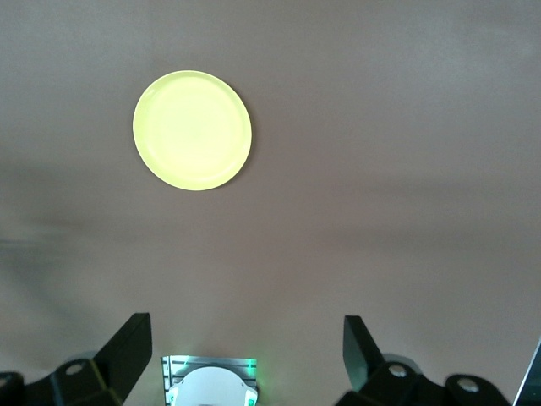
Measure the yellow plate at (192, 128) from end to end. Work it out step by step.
Physical size: about 18.6 cm
Edge pixels: (192, 71), (192, 189)
Size in the image = 189 - 71 = 118 px
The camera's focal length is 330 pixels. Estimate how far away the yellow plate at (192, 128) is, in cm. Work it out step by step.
Distance from the camera = focal length * physical size / size in the image = 330 * 18.6 / 118 = 52.0 cm
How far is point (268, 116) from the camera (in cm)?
52.1
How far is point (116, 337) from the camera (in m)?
0.125
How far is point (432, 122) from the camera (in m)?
0.524
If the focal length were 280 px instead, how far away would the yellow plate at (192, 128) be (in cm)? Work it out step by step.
Distance from the camera = focal length * physical size / size in the image = 280 * 18.6 / 118 = 44.1 cm
